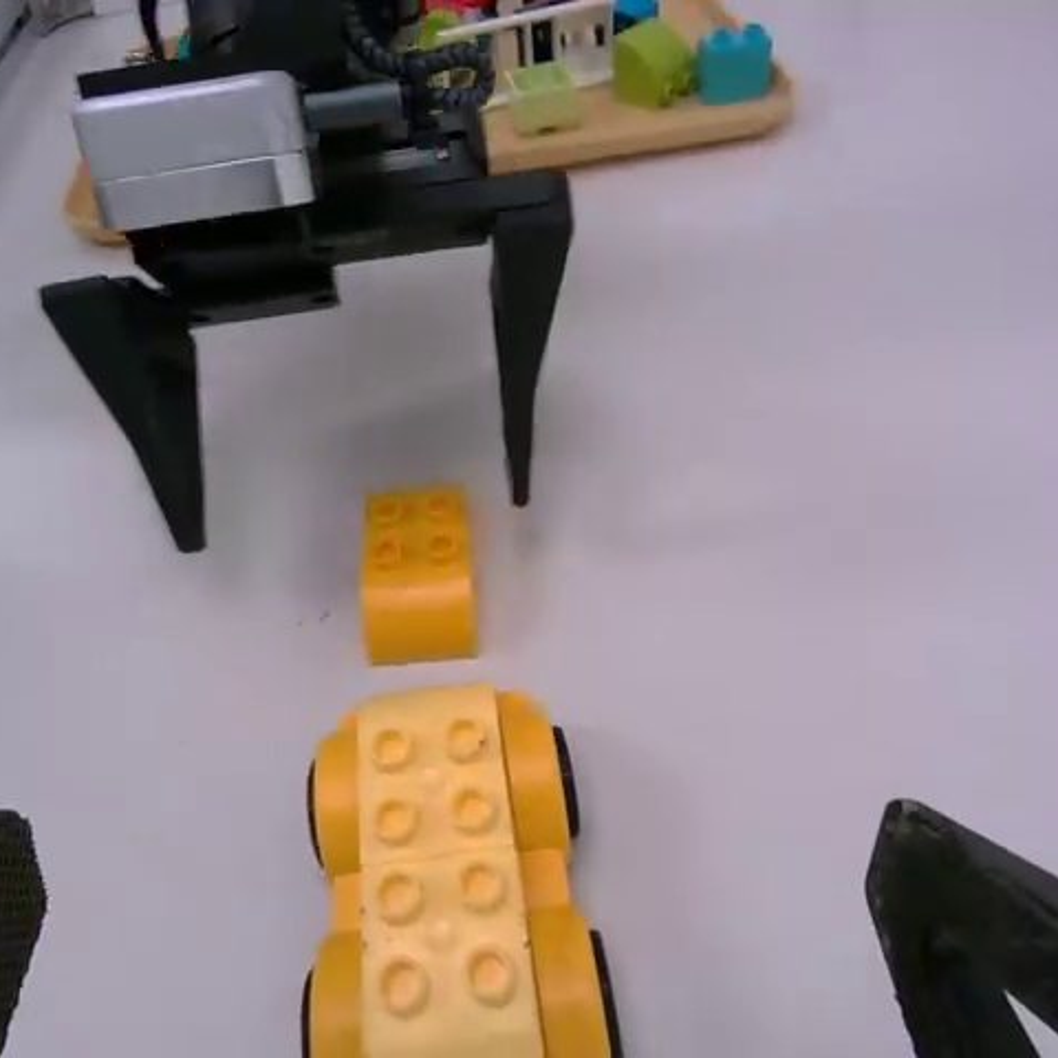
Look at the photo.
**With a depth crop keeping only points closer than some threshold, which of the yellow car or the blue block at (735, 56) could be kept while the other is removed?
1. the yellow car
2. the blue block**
1. the yellow car

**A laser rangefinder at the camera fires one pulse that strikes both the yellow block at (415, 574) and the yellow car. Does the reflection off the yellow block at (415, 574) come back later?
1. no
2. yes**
2. yes

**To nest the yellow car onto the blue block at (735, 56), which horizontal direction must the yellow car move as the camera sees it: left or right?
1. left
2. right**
2. right

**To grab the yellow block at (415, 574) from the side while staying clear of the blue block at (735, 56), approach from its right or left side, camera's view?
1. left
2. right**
1. left

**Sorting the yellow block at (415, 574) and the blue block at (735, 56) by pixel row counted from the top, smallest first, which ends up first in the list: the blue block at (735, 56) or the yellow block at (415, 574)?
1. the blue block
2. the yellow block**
1. the blue block

